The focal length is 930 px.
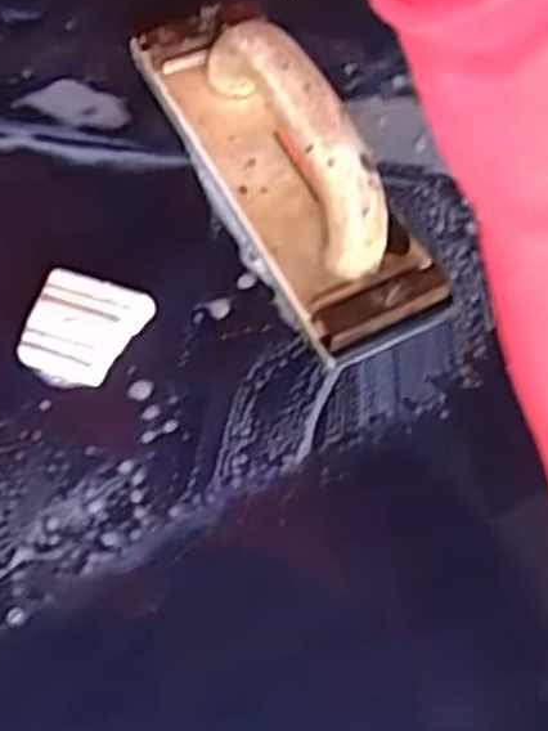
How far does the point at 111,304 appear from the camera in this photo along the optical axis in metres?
0.465

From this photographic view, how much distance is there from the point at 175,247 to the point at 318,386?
5.46 inches

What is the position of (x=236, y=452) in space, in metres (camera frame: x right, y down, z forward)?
(-0.019, 0.043, 0.459)

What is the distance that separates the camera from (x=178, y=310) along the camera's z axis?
0.550m

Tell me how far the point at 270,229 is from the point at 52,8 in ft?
0.678

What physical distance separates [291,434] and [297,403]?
1.7 cm

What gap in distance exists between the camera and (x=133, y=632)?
42.5cm

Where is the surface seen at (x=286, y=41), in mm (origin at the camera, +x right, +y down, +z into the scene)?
(6, -164, 474)

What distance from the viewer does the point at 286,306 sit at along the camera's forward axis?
0.491m

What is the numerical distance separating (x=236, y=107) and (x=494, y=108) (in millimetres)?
317

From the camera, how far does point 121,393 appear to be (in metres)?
0.462

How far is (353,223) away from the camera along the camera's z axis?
460mm

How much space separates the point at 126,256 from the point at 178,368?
0.114 m

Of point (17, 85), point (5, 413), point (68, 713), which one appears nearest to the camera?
point (68, 713)

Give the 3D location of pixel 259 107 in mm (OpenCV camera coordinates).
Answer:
(-8, -145, 527)

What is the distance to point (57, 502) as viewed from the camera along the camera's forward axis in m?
0.437

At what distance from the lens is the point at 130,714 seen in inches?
16.30

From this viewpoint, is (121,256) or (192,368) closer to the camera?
(192,368)

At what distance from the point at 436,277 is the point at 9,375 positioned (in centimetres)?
22.4

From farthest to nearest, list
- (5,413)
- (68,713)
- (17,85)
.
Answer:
1. (17,85)
2. (5,413)
3. (68,713)

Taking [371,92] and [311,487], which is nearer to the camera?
[311,487]

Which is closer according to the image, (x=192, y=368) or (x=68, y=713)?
(x=68, y=713)

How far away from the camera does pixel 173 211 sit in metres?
0.558
